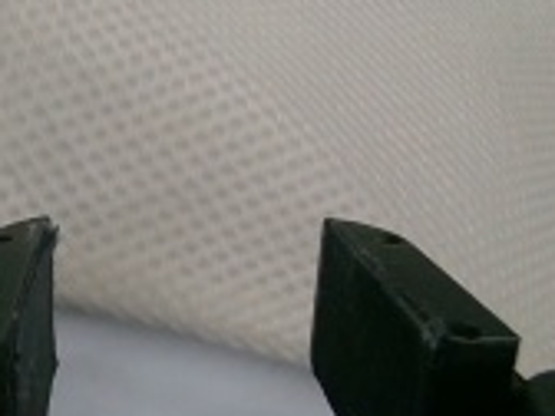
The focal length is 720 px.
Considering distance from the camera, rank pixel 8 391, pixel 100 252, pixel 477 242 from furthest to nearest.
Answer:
pixel 477 242, pixel 100 252, pixel 8 391

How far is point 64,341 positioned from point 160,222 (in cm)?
4.0

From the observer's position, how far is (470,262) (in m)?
0.225

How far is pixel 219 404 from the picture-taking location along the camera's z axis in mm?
164

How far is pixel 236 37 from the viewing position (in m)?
0.218

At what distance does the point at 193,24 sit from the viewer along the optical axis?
212 millimetres

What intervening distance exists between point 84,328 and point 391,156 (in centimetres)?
11.3

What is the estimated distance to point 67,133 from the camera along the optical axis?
0.174 metres

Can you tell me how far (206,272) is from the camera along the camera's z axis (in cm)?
17.6

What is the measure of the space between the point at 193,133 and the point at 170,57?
0.080 feet

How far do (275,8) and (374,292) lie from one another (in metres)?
0.158

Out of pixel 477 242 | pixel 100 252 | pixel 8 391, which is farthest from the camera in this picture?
pixel 477 242

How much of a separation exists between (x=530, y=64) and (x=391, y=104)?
0.074 m

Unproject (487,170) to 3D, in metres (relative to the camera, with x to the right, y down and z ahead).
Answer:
(0.064, -0.011, 0.248)

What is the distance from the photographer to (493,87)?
0.269 m

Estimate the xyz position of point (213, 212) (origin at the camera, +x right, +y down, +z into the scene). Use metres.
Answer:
(-0.017, 0.001, 0.185)

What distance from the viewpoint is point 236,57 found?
0.214 meters

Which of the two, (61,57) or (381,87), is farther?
(381,87)

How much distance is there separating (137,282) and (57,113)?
0.157ft

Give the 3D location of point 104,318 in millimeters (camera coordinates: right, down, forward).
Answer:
(-39, 25, 159)

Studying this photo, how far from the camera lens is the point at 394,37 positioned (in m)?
0.254

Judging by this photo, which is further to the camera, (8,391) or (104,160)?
(104,160)

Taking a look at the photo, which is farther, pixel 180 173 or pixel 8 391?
pixel 180 173
